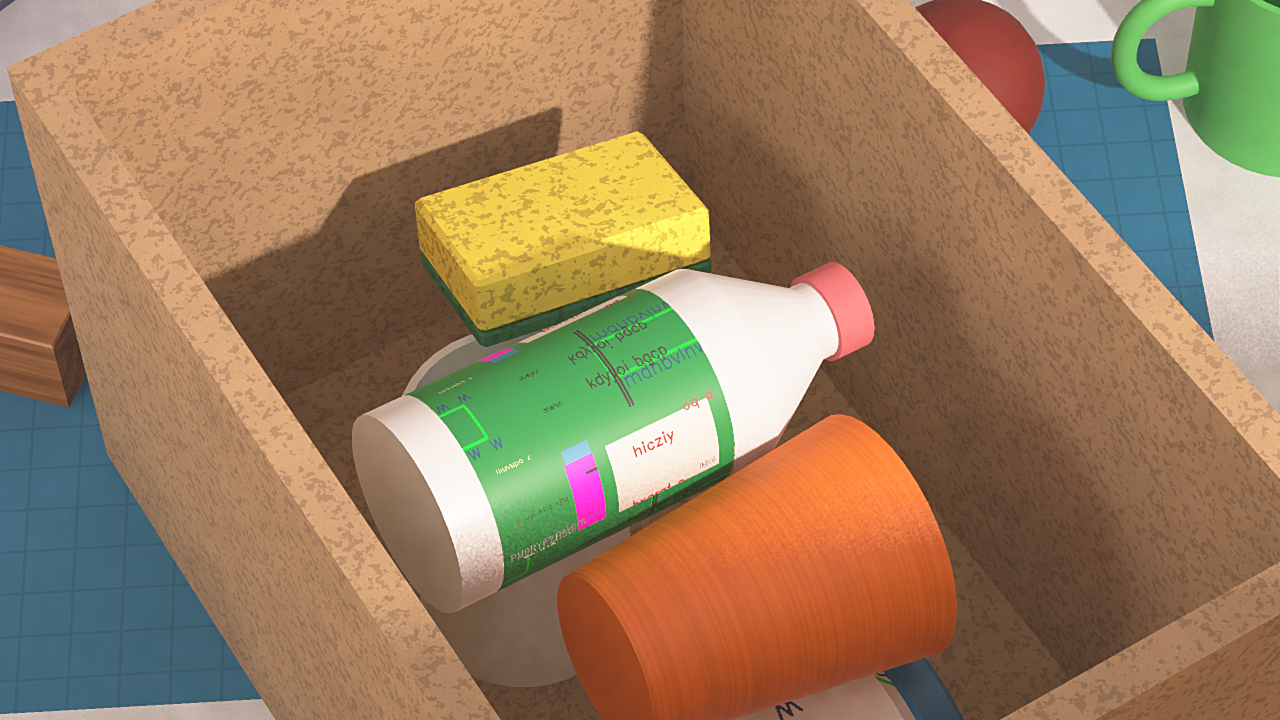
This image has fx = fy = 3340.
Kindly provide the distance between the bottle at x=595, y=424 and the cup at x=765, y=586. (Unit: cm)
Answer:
7.2 cm
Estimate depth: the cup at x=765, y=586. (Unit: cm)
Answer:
102.1 cm
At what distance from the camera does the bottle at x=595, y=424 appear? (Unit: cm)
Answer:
103.2 cm
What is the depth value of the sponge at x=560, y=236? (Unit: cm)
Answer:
113.2 cm
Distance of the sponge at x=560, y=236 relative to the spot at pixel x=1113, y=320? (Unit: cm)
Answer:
20.6 cm
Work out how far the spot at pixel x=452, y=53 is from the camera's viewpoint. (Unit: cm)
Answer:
117.0 cm
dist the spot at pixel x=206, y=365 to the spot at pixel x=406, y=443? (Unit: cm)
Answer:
6.5 cm
